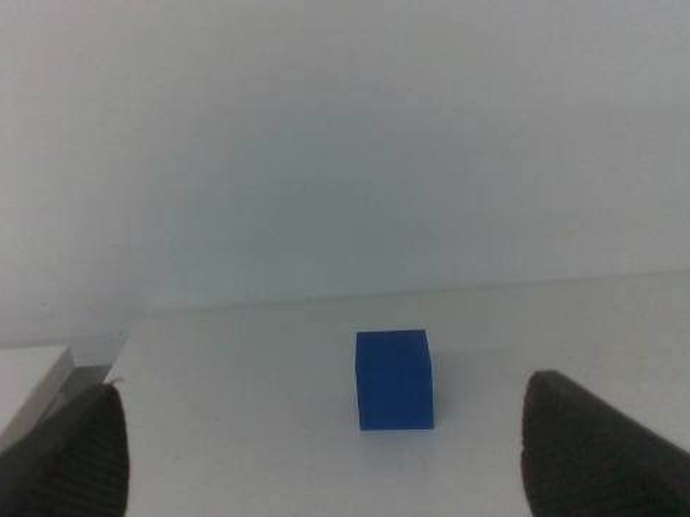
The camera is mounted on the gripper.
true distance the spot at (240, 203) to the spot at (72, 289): 19.7 cm
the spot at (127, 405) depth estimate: 50.4 cm
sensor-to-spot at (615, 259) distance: 64.0 cm
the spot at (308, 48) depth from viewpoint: 55.9 cm
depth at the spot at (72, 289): 64.2 cm
